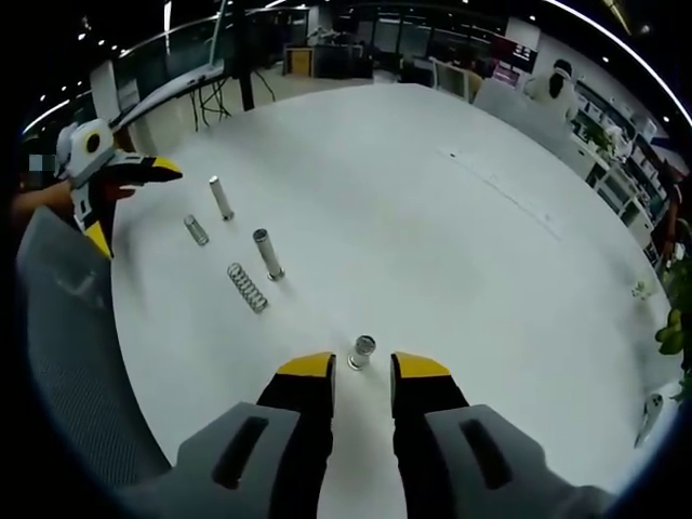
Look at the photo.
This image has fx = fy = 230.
What is the distance between the camera and the point at [482, 148], in cm?
43.6 cm
Would you say the point at [249, 108] or the point at [491, 366] is farther from the camera?
the point at [249, 108]
Camera distance of the point at [275, 72], in cm?
383.2 cm
Depth check: which is nearer the camera, the point at [460, 234] or the point at [402, 331]?
the point at [402, 331]
So how far away from us is the point at [380, 336] in this picture, in cm?
17.9 cm
